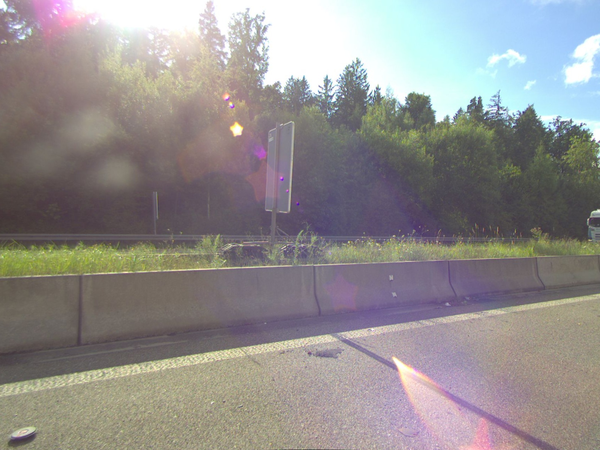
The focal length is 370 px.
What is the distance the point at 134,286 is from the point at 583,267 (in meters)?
12.5

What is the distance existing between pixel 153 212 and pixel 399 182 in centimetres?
2377

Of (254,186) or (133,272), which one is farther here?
(254,186)

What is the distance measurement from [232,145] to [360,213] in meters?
13.3

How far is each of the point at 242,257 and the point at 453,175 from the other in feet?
119

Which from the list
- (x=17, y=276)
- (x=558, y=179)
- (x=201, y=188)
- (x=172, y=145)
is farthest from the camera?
(x=558, y=179)

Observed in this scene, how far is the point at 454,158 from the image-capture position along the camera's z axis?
3911 centimetres

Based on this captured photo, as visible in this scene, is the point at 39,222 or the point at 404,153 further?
the point at 404,153

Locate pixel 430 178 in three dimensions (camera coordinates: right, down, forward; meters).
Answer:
(14.52, -4.98, 40.44)

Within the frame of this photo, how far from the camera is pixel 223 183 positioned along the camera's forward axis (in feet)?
97.3

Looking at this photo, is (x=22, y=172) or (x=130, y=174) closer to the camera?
(x=22, y=172)

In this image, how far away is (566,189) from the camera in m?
52.6

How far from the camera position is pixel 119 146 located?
79.8 feet

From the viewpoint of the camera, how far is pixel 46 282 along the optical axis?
473cm

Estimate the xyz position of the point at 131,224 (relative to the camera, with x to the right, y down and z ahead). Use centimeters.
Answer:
(-1135, -4, 2540)

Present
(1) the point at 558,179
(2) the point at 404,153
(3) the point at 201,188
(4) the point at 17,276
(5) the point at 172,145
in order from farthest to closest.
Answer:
(1) the point at 558,179 > (2) the point at 404,153 > (3) the point at 201,188 > (5) the point at 172,145 > (4) the point at 17,276

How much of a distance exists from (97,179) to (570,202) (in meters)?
58.9

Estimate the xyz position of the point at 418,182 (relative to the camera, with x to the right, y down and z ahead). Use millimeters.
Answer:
(11772, -4017, 36184)

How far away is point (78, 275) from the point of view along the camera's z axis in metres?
4.85

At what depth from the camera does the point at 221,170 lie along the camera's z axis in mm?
26814

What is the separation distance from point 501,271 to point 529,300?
1768mm

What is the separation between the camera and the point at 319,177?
102 ft

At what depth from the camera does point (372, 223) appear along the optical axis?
34883mm
